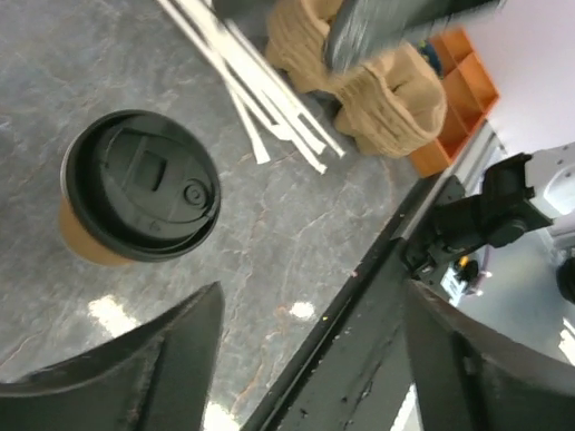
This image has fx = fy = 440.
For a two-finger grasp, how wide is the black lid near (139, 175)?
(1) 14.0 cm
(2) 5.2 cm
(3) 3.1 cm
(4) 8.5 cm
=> (4) 8.5 cm
